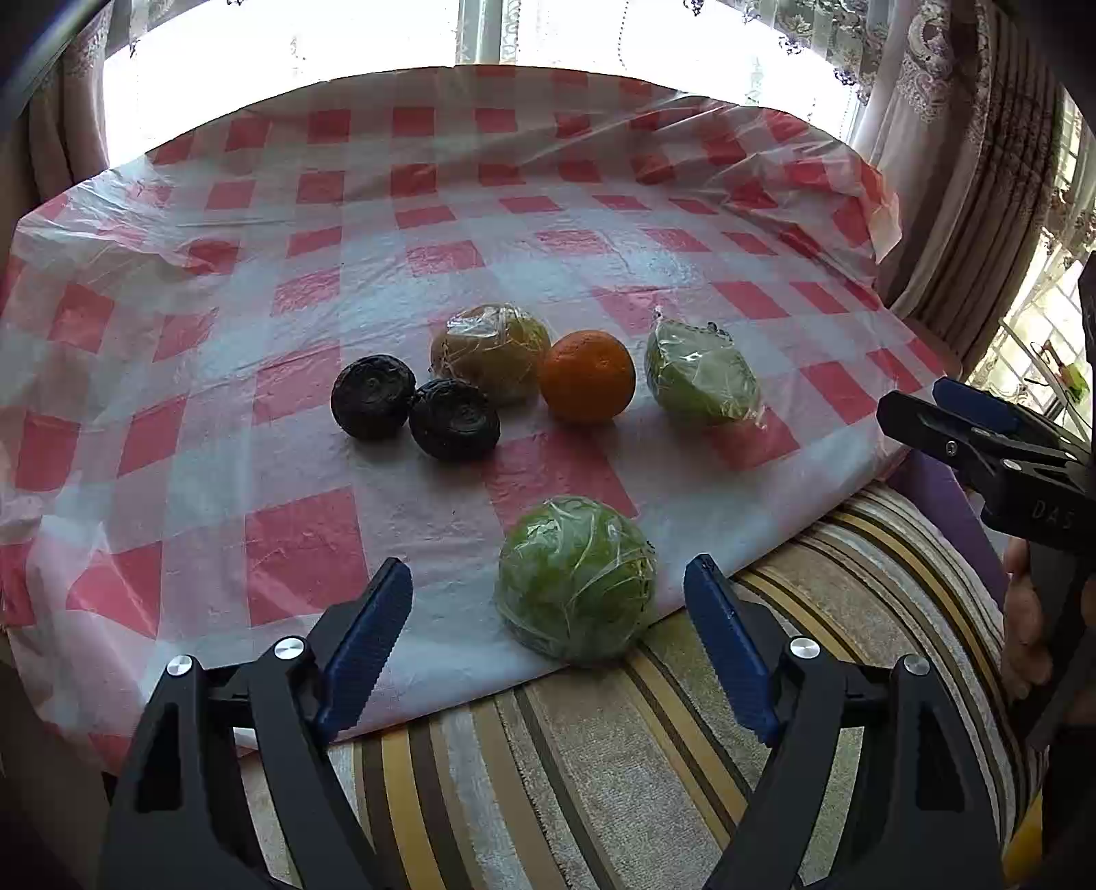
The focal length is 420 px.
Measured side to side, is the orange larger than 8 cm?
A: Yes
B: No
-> B
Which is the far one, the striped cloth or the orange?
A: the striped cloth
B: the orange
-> B
